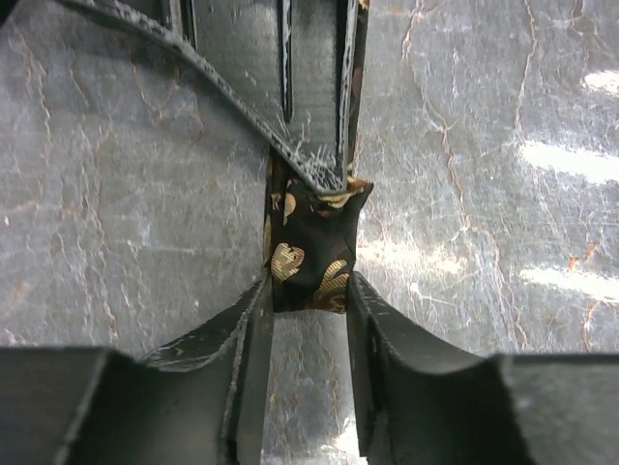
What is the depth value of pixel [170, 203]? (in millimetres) Roughly 165 millimetres.
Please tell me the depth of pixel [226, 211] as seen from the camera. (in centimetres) It's roughly 16.8 centimetres from the lens.
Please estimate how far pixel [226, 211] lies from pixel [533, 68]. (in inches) Approximately 7.5 inches.
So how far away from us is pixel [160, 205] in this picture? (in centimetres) Roughly 16.4 centimetres.
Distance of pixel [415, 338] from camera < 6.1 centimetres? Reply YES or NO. NO
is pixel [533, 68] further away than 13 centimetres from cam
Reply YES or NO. YES
